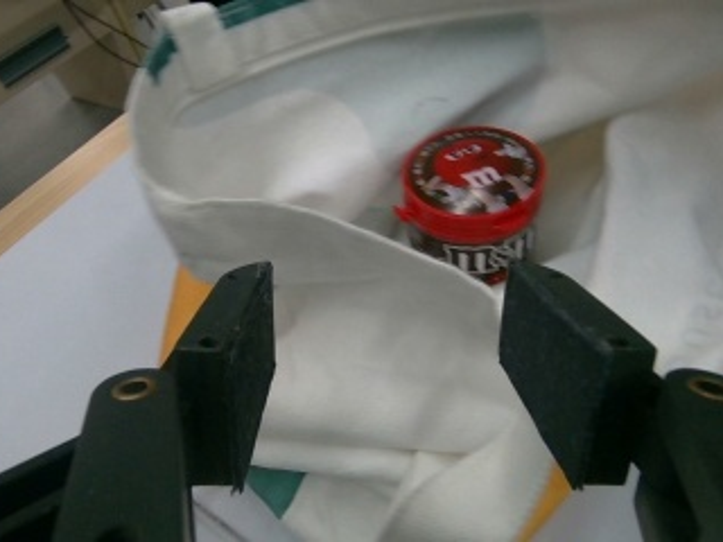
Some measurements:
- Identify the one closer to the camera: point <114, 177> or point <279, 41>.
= point <279, 41>
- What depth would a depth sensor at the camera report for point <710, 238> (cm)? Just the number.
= 22.8
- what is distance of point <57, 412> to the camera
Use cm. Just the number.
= 26.5
